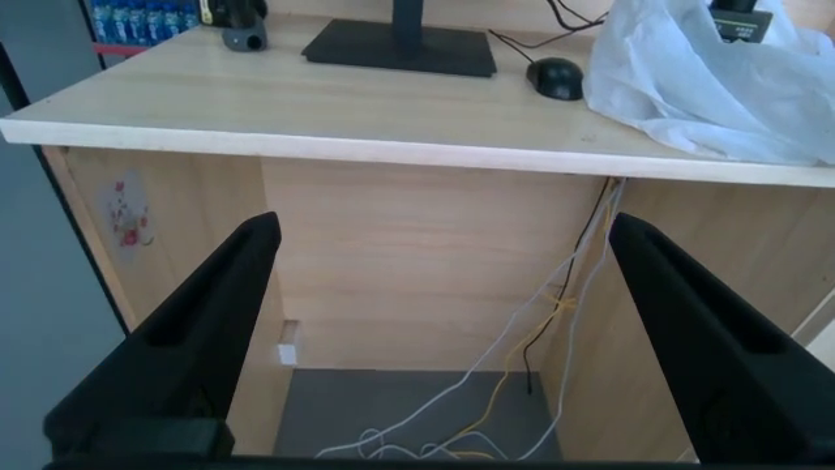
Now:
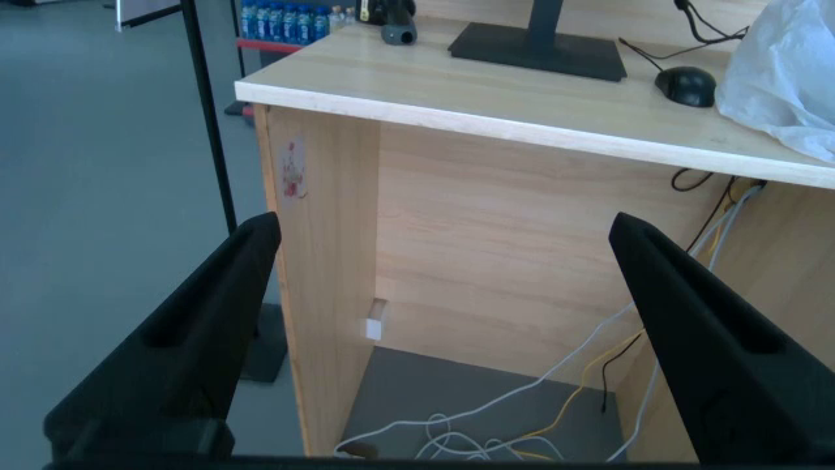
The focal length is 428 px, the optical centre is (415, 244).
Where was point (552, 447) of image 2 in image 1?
[487, 440]
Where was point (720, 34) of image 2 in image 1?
[584, 20]
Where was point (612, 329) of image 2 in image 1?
[528, 314]
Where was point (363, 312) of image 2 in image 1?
[273, 338]
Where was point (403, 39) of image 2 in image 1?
[250, 45]
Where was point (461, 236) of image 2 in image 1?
[364, 245]
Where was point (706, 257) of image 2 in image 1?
[602, 236]
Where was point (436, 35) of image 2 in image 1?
[294, 37]
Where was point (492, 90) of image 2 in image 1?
[348, 101]
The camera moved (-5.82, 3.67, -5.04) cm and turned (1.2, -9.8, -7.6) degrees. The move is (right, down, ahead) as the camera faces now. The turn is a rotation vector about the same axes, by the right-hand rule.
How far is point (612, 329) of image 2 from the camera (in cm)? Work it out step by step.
In image 1: (528, 314)
Lens distortion: small
Without the rotation = (528, 314) rotated by (-1.2, 9.8, 7.6) degrees = (599, 348)
Disparity in y = 348 - 329 = 19 px
Pixels from centre = 348 - 244 = 104 px
Depth = (focal length * move down - pixels from centre * move ahead) / disparity = (428 * 3.67 - 104 * (-5.04)) / 19 = (1570.76 - (-524.16)) / 19 = 2094.92 / 19 = 110.3 cm
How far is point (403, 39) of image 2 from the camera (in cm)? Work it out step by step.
In image 1: (250, 45)
Lens distortion: small
Without the rotation = (250, 45) rotated by (-1.2, 9.8, 7.6) degrees = (356, 50)
Disparity in x = 356 - 403 = -47 px
Pixels from centre = 356 - 415 = -59 px
Depth = (focal length * move right - pixels from centre * move ahead) / disparity = (428 * (-5.82) - (-59) * (-5.04)) / (-47) = (-2490.96 - 297.36) / (-47) = -2788.32 / (-47) = 59.3 cm
